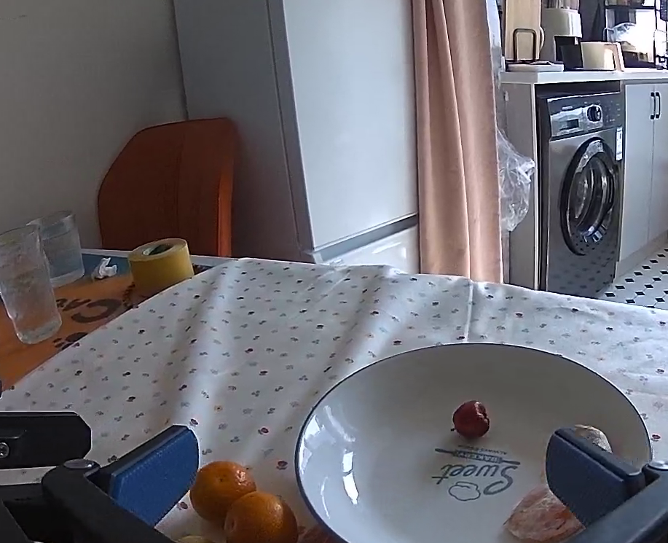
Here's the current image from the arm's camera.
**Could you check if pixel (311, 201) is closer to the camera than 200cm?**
Yes.

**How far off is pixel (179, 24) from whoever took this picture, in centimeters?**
137.5cm.

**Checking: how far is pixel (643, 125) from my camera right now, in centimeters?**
202.2cm.

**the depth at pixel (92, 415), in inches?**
16.5in.

